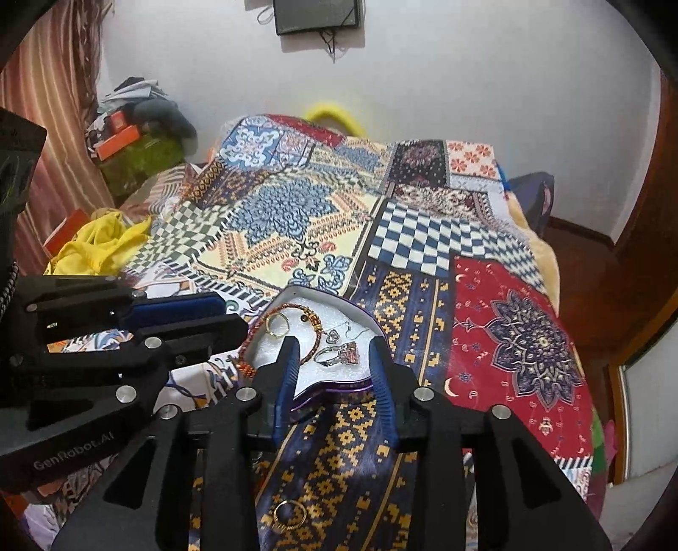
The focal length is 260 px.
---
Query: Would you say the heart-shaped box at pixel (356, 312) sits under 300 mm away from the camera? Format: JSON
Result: {"value": true}
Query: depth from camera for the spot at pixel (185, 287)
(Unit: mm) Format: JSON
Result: {"value_mm": 217}
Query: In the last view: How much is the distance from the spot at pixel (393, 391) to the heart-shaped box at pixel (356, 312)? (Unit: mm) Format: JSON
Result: {"value_mm": 90}
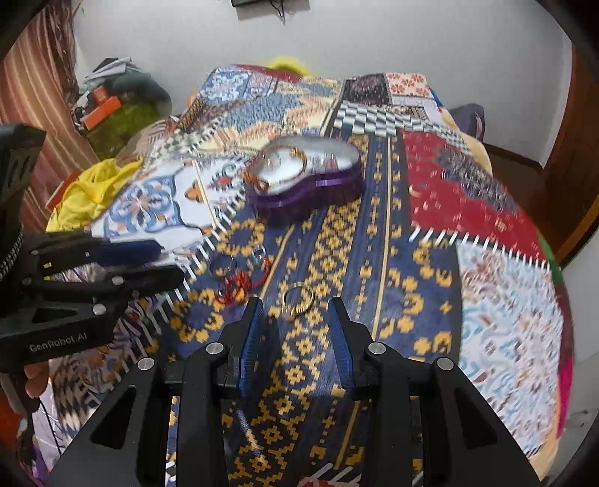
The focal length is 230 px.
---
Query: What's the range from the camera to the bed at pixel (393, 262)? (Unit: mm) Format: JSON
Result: {"value_mm": 121}
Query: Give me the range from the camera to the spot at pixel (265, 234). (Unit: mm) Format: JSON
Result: {"value_mm": 160}
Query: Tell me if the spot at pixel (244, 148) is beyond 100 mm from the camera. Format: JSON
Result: {"value": true}
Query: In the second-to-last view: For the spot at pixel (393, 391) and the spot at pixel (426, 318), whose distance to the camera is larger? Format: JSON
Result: {"value": "spot at pixel (426, 318)"}
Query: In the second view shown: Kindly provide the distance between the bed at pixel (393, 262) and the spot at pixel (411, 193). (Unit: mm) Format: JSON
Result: {"value_mm": 67}
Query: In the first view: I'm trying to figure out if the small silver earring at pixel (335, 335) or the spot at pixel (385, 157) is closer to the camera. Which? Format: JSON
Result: {"value": "small silver earring at pixel (335, 335)"}
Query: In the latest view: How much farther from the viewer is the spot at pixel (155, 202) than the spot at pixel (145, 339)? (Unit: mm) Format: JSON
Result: {"value_mm": 67}
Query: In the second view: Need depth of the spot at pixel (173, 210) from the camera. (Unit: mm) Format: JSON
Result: {"value_mm": 189}
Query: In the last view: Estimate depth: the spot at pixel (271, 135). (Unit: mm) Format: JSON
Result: {"value_mm": 235}
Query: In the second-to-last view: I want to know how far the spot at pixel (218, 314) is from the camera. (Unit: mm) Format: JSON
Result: {"value_mm": 127}
